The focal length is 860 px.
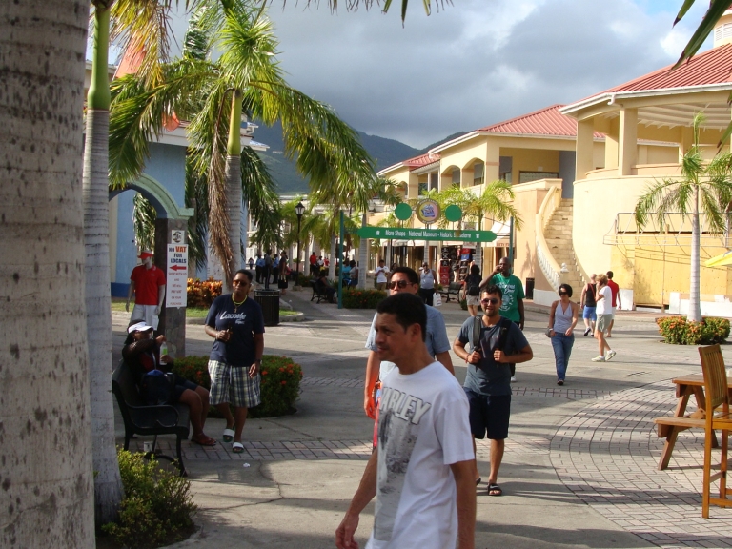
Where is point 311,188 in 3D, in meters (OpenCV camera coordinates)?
(-0.92, -1.44, 14.34)

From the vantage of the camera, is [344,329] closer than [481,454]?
No

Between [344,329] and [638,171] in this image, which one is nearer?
[344,329]

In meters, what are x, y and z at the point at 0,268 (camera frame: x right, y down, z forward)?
(-1.21, -0.02, 2.85)

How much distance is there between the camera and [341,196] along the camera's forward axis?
14374mm

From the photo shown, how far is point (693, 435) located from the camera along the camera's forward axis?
955cm

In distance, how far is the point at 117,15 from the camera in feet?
26.0

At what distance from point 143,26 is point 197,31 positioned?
41.5ft

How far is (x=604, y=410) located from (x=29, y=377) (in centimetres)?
898

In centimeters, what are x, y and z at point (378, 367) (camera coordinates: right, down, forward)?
(9, 67, 615)

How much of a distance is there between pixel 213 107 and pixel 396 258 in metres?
45.5

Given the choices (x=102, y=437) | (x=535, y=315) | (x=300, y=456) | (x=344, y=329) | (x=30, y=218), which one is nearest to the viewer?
(x=30, y=218)

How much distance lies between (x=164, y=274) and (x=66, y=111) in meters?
12.0

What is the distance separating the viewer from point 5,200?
2.88m

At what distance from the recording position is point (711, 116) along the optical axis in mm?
36752

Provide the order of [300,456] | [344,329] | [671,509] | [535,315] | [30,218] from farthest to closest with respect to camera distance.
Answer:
[535,315] > [344,329] > [300,456] > [671,509] > [30,218]

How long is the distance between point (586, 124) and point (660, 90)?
194 inches

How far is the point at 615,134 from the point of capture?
3859cm

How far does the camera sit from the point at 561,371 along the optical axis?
12499 mm

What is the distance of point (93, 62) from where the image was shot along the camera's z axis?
6.25 m

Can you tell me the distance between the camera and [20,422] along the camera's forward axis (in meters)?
2.88

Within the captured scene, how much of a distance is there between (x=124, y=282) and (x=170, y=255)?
17.7m
